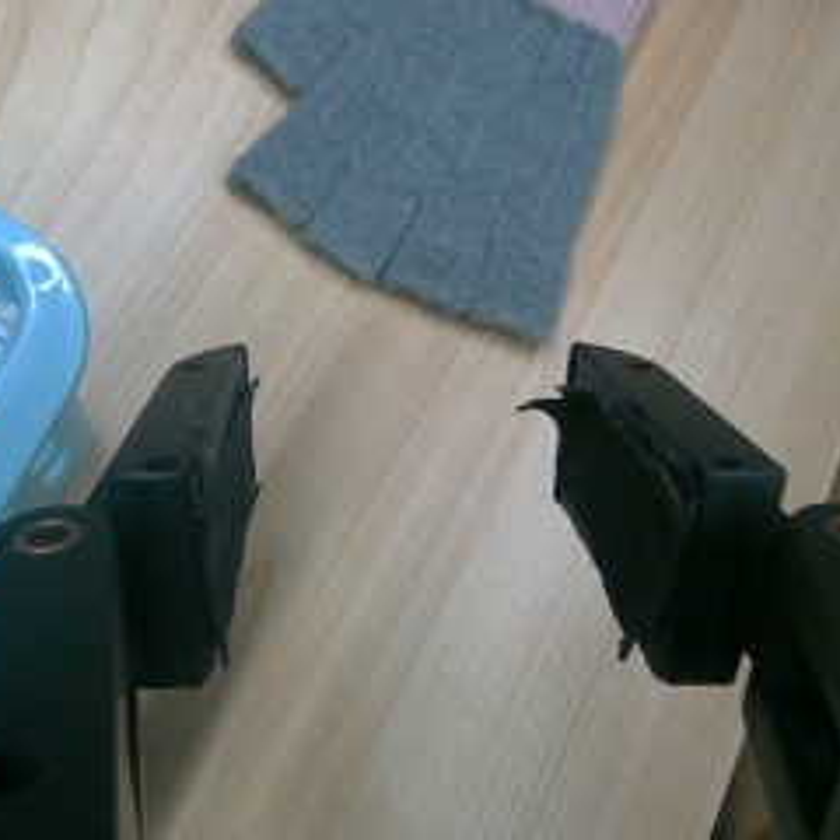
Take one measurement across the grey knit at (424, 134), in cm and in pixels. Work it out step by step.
Physical span: about 8.5 cm
Edges: (308, 94), (589, 191)
Apparent span = sqrt((589 - 308)^2 + (191 - 94)^2) = 297 px
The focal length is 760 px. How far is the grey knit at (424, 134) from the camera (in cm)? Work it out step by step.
Distance from the camera = focal length * physical span / apparent span = 760 * 8.5 / 297 = 21.8 cm
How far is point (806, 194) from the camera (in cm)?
23.5
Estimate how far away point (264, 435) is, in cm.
18.9
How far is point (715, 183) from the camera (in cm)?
23.0
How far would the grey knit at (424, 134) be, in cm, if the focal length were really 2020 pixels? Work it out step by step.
Distance from the camera = focal length * physical span / apparent span = 2020 * 8.5 / 297 = 57.8 cm
